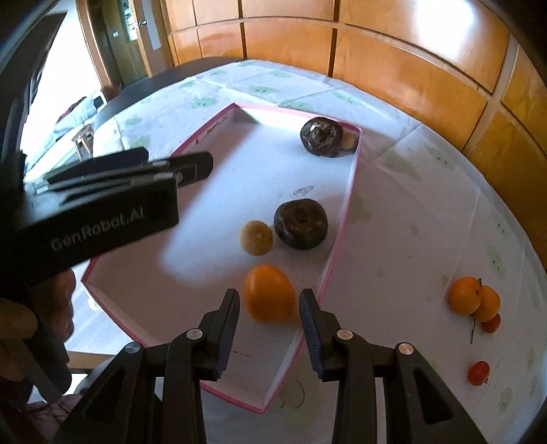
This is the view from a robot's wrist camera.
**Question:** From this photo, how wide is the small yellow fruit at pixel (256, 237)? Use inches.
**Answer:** 1.0 in

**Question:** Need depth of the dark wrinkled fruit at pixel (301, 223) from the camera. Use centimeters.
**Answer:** 15.5 cm

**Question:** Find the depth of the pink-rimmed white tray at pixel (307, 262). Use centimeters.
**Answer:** 16.9 cm

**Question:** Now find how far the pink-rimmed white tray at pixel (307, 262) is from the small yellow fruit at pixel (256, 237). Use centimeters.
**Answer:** 4.7 cm

